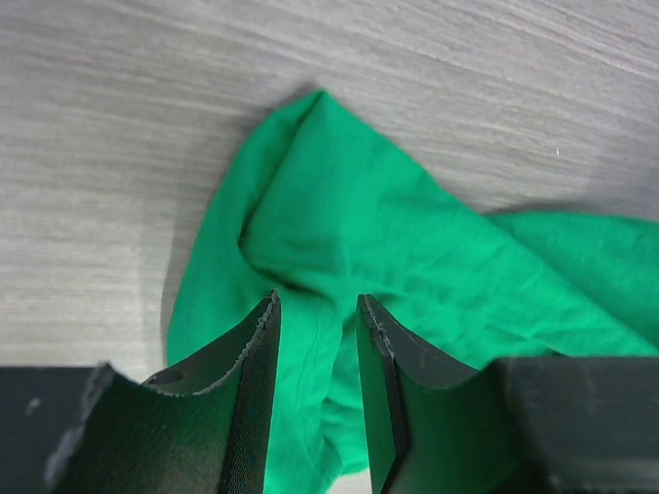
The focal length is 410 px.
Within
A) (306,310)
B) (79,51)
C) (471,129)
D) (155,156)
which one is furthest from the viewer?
(471,129)

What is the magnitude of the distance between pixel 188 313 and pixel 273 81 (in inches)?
4.18

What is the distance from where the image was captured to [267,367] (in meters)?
0.105

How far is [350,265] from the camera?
19.2 centimetres

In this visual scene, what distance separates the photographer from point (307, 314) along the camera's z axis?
0.185 m

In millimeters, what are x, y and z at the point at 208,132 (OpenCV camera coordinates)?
(-50, -48, 166)

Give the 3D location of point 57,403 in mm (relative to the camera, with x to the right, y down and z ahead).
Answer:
(-22, 12, 32)

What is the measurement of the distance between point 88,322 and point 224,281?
0.211ft

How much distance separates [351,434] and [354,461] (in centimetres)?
2.5

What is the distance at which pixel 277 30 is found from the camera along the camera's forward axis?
160mm

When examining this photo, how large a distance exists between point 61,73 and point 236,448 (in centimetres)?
14.3

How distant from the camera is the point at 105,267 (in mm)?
172

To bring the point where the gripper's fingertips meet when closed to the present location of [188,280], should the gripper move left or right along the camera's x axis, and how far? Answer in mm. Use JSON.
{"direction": "left", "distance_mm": 58}

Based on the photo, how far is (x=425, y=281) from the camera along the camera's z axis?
21.9cm

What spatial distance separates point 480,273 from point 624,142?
13.8cm

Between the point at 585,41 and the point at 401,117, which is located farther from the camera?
the point at 585,41

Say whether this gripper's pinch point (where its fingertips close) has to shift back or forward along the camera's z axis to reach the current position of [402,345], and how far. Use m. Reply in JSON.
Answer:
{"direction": "back", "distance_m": 0.055}

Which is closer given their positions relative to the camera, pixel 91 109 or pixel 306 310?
pixel 91 109

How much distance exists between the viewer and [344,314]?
205 mm

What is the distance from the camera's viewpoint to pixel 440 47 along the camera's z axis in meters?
0.188

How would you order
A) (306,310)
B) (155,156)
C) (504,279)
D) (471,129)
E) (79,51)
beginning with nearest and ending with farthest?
(79,51), (155,156), (306,310), (471,129), (504,279)

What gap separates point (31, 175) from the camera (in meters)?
0.149

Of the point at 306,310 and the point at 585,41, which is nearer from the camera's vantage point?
the point at 306,310

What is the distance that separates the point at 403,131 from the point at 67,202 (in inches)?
5.90

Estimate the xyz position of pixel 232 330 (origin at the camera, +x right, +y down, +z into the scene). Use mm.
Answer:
(-26, 21, 106)

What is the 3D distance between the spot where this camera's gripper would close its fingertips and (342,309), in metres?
0.055

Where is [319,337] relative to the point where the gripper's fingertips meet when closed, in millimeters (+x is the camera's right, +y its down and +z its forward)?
(-2, 23, 42)
